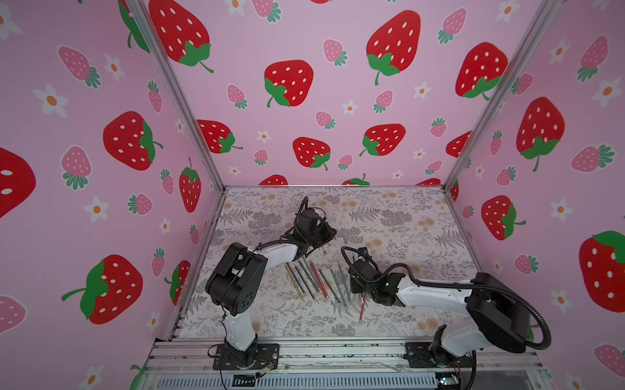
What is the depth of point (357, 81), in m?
0.878
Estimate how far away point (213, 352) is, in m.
0.756
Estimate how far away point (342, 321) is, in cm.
83.0
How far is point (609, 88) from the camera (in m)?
0.558
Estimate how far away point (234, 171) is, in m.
1.199
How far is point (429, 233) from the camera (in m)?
1.058
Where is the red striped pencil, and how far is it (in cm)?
(324, 291), 88.9 cm
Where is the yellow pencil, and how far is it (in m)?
(288, 269), 0.947 m
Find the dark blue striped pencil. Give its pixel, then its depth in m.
(295, 266), 0.962 m
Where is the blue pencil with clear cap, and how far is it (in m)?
(315, 283), 0.912 m
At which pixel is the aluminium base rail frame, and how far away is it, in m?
(174, 363), 0.752 m
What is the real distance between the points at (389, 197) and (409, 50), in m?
0.622
